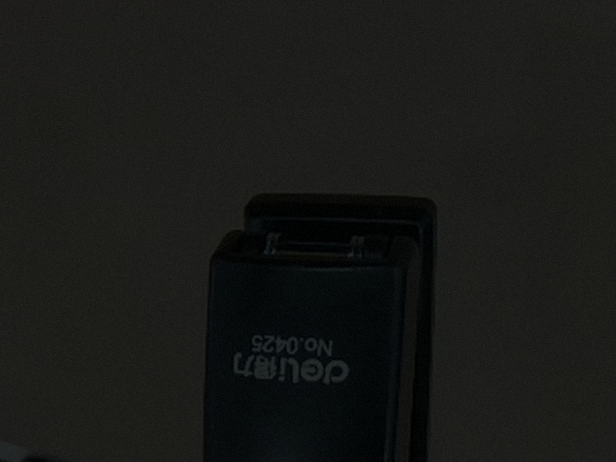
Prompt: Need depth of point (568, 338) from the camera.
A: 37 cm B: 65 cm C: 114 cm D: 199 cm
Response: A

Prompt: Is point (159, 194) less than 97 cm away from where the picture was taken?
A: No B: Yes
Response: B

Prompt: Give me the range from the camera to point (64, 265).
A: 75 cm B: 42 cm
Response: B

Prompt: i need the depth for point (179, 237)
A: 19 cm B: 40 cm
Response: B

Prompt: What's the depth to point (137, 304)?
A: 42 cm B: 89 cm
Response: A

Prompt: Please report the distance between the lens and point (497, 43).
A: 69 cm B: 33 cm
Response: B

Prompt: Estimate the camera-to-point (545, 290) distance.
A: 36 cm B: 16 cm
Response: A

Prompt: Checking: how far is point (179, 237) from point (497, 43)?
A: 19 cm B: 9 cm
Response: A

